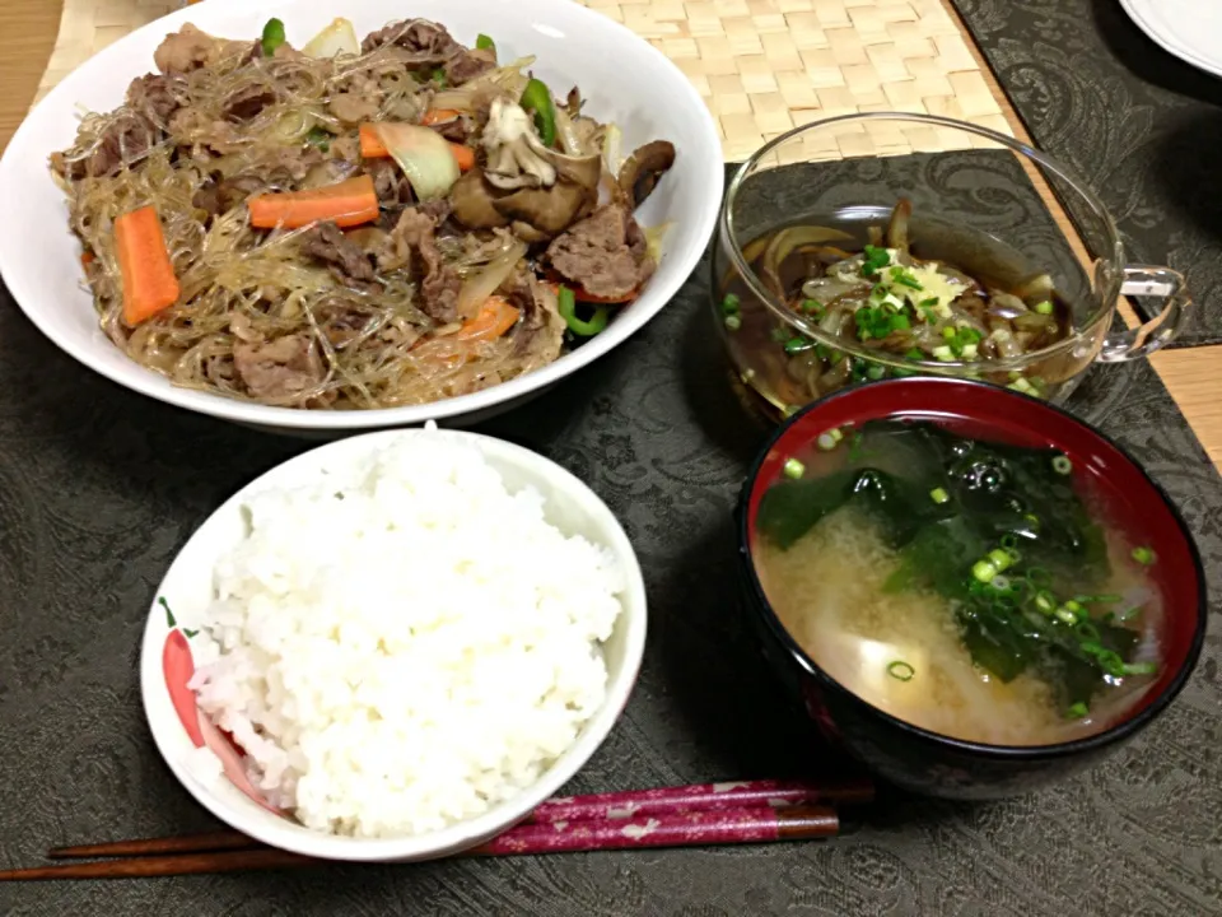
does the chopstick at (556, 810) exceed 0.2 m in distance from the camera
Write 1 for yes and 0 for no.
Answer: 1
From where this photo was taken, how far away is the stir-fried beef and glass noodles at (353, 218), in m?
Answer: 0.416
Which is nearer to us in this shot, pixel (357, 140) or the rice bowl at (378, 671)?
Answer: rice bowl at (378, 671)
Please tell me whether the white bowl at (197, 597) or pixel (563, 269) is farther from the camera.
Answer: pixel (563, 269)
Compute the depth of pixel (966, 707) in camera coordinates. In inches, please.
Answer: 11.6
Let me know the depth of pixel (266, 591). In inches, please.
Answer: 12.8
